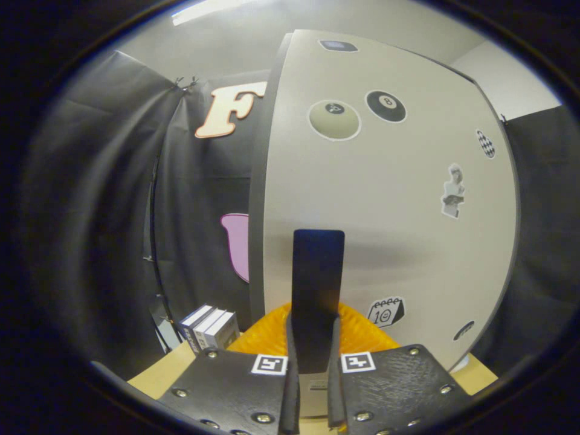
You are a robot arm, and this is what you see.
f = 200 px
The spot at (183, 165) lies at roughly 529 mm from the camera.
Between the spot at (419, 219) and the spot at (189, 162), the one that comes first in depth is the spot at (419, 219).
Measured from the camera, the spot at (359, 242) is 136 mm away.
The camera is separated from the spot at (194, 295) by 531 mm.
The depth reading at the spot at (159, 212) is 524 mm.
